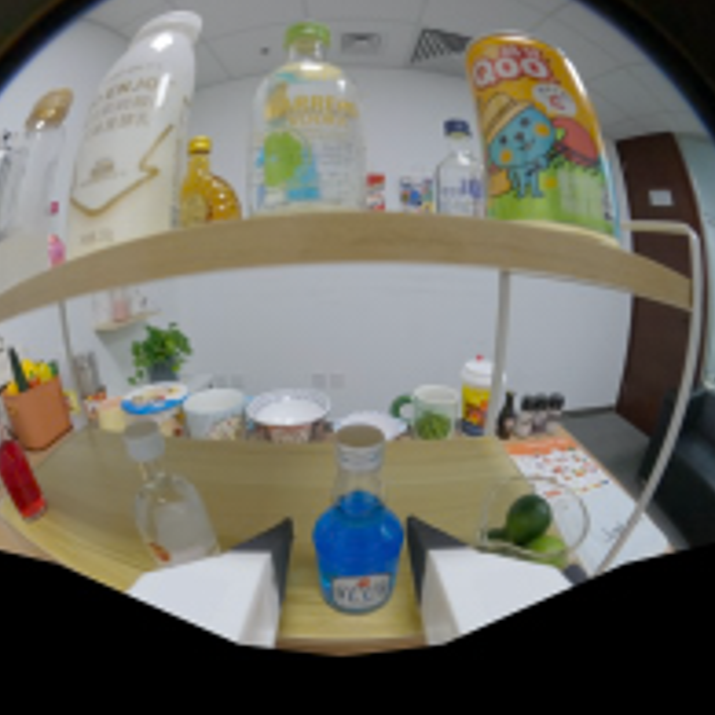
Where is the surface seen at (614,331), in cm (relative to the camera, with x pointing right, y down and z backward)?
(216.8, -23.9, -202.5)

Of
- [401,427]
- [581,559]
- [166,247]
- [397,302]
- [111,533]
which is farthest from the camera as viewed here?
[397,302]

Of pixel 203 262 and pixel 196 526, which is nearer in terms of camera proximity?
pixel 203 262

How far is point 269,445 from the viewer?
28.7 cm

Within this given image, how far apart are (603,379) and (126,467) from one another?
301.4cm

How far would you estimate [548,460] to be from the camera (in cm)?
50.0

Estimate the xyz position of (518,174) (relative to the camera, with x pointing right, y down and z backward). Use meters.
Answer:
(0.052, -0.059, -0.080)

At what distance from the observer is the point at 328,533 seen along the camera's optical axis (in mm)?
118

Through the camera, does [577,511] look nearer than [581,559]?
Yes

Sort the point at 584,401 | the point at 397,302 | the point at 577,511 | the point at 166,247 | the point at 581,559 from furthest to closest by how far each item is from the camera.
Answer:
the point at 584,401, the point at 397,302, the point at 581,559, the point at 577,511, the point at 166,247

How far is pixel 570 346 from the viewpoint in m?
2.042

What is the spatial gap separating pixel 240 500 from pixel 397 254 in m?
0.214

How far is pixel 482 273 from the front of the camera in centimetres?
188.7

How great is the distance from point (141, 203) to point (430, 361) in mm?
2023

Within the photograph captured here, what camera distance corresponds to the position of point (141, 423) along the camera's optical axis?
116 millimetres

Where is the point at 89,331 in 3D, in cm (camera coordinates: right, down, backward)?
(-114.1, -12.4, -101.0)

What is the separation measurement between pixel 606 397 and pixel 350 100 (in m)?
3.104

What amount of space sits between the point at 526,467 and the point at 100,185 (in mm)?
623

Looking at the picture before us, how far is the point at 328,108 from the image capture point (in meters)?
0.072

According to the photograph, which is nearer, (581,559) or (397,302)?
(581,559)

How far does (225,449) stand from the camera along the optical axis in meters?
0.276

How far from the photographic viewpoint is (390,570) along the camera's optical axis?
0.384ft

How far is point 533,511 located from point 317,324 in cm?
186.2
